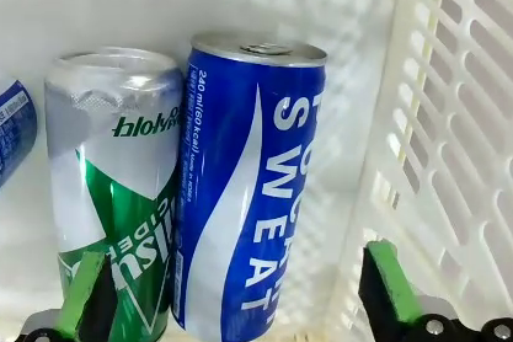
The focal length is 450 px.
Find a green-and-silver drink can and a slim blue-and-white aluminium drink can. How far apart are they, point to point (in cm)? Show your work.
Green-and-silver drink can: at (117, 194), depth: about 15.4 cm
Slim blue-and-white aluminium drink can: at (246, 190), depth: about 15.5 cm
Offset in the image plane: about 4.6 cm
Depth offset = 15.5 - 15.4 = 0.1 cm
Total distance = sqrt(offset in the image plane^2 + depth offset^2) = sqrt(4.6^2 + 0.1^2) = 4.6 cm
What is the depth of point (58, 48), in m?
0.180
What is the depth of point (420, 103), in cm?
17.5
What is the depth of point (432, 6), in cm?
16.5
